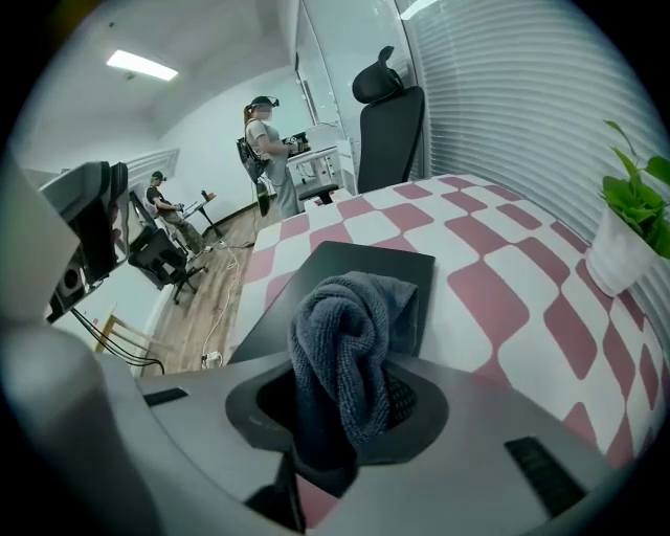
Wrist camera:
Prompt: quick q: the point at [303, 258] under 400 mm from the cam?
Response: yes

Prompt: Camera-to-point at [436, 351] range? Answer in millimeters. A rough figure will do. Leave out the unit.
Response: 105

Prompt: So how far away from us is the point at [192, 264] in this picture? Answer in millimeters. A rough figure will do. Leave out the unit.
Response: 2203

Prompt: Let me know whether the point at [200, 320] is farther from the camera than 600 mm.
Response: yes

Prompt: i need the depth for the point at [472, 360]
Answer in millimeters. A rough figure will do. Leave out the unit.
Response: 90

